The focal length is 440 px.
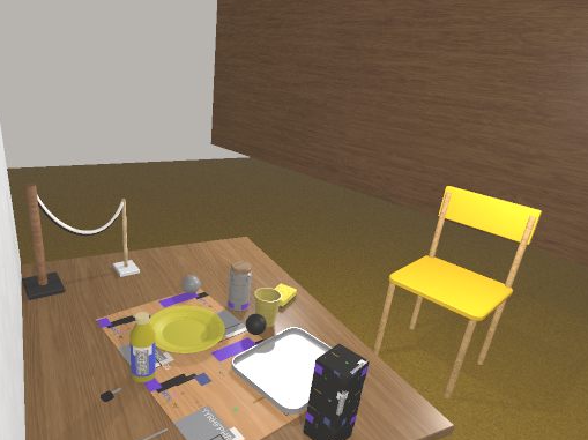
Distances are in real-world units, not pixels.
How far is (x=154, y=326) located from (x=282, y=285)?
0.435 m

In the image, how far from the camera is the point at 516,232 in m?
2.173

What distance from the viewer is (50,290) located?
1207 mm

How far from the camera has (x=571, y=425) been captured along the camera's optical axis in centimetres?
207.9

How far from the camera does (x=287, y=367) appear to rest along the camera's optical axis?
3.497 feet

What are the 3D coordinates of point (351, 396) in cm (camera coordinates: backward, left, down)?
(-83.7, -10.5, 33.7)

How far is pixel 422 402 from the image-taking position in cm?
103.6

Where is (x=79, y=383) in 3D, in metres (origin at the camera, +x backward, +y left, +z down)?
(-0.914, 0.480, 0.372)

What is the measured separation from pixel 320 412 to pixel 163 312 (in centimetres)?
54.1

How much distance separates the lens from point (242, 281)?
48.37 inches

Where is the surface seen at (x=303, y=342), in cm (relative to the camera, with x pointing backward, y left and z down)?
(-117.0, -2.1, 33.2)

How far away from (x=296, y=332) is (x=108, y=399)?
0.521 m

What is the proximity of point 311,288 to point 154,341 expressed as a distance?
2.023 meters

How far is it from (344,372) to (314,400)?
10.2cm

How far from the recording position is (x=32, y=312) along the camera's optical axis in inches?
44.23

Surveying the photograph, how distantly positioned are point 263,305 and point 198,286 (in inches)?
9.58

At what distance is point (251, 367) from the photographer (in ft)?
3.431

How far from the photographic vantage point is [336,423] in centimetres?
82.8
